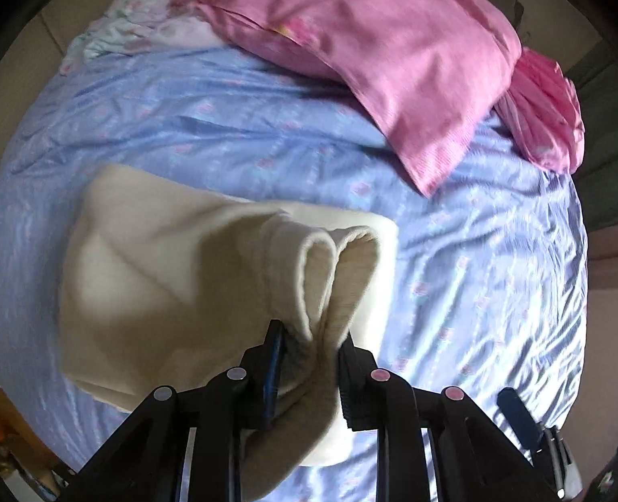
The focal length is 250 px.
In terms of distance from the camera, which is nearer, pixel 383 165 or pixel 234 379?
pixel 234 379

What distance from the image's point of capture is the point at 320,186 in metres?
0.250

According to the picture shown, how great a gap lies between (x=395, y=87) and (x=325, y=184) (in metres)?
0.141

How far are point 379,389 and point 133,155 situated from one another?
0.341 meters

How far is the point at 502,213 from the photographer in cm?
27.9

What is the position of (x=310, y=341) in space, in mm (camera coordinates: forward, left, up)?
(98, -1, -38)

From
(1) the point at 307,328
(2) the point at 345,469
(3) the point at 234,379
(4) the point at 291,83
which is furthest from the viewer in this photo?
(4) the point at 291,83

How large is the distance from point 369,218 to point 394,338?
128mm

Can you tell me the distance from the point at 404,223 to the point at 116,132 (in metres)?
0.391

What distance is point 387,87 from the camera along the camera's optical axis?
8.58 inches

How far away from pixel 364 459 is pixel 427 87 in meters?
0.441

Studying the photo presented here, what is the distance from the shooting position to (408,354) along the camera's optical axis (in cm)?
23.7

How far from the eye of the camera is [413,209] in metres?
0.262

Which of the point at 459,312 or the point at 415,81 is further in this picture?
the point at 459,312

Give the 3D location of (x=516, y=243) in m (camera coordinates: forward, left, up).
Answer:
(0.277, -0.316, 0.017)

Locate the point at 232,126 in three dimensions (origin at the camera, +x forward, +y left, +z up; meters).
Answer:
(0.244, 0.085, 0.141)

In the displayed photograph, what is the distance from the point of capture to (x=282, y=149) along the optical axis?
0.254 metres

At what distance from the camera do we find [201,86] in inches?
9.66

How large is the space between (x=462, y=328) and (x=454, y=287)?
5.2 cm

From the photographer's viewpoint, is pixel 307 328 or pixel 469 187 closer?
pixel 307 328

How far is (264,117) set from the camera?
0.242m

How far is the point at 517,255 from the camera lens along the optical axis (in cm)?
27.1

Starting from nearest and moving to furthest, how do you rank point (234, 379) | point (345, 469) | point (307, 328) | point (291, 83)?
point (234, 379), point (307, 328), point (345, 469), point (291, 83)
